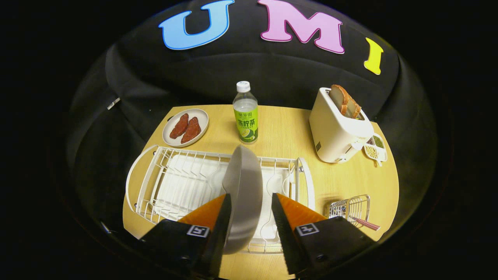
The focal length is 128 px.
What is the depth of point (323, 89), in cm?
32.2
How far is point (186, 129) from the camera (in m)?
0.430
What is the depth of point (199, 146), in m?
0.401
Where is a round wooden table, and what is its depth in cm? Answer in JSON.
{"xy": [288, 132], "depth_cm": 42.0}
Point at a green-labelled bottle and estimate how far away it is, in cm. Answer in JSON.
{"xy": [245, 116], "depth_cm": 29.7}
